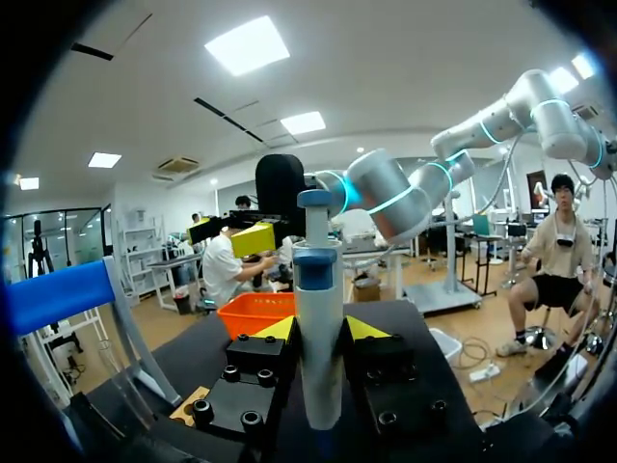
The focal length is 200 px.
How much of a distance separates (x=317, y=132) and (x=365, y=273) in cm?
253.6

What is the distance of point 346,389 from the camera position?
279 mm

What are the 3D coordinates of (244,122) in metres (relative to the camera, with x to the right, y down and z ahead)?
(-1.075, -1.722, 2.494)

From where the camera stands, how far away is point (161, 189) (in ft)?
13.342

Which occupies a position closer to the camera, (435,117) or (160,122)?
(160,122)

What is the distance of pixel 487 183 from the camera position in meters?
4.175

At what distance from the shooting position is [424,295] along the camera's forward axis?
204.5 cm

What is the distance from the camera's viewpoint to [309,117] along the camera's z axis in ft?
8.522

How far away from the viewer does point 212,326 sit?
0.537 m

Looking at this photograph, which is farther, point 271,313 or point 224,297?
point 224,297

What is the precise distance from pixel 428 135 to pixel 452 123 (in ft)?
1.925

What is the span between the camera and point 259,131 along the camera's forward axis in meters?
2.894

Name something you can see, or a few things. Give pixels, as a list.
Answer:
- pipette [318, 319]

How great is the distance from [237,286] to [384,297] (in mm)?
1786

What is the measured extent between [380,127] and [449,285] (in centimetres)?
284.3

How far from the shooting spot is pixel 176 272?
13.400ft

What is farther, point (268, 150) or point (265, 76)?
point (268, 150)

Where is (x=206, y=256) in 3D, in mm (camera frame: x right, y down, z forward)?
(-834, 114, 1374)
